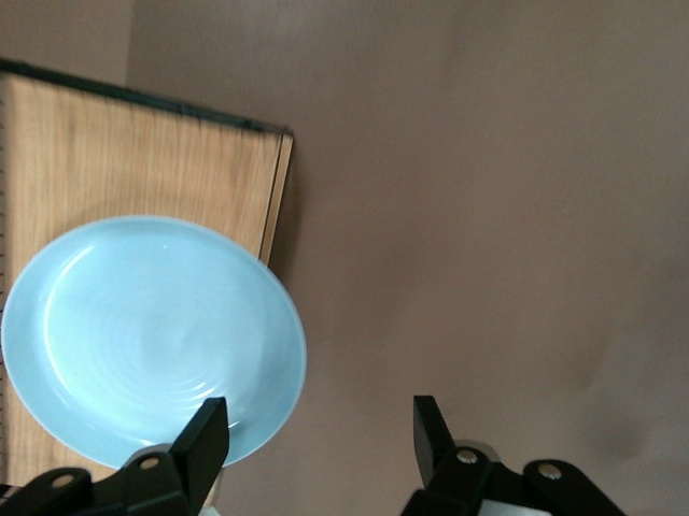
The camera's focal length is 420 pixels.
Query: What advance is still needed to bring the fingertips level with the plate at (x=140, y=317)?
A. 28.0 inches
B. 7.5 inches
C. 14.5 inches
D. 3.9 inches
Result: D
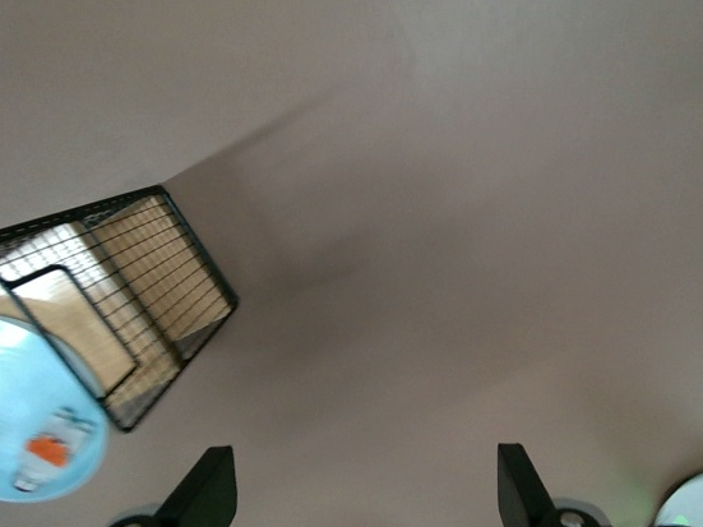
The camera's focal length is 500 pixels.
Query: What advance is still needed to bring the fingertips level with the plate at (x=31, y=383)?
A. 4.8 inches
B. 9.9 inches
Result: B
